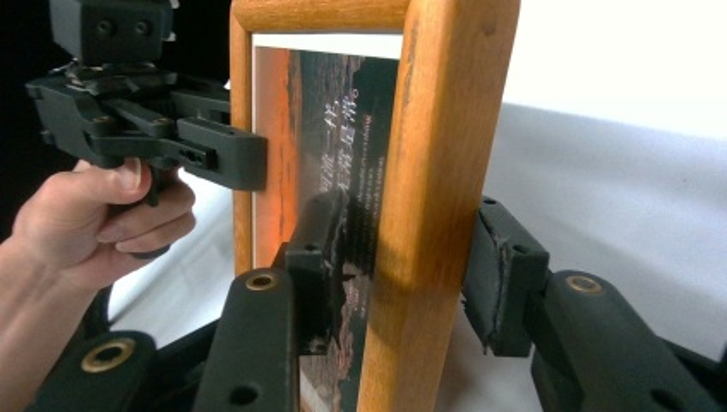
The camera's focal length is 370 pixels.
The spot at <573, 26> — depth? 198 mm
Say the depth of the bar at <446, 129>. 74 mm
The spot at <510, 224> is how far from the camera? 80 mm
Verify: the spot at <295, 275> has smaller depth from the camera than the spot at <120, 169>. Yes
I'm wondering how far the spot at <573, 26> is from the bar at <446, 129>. 177 mm
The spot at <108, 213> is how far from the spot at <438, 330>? 198 mm
